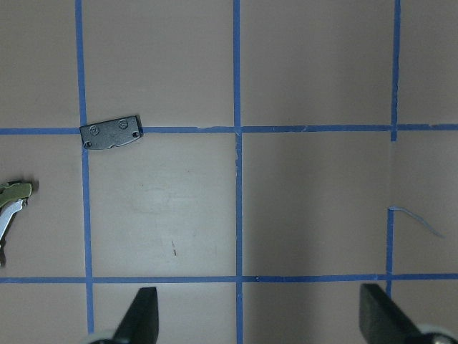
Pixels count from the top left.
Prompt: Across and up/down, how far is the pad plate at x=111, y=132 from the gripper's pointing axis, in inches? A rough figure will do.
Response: It's 8 inches to the left and 3 inches up.

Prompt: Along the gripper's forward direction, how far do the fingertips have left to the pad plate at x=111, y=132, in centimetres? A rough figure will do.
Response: About 36 centimetres, forward only.

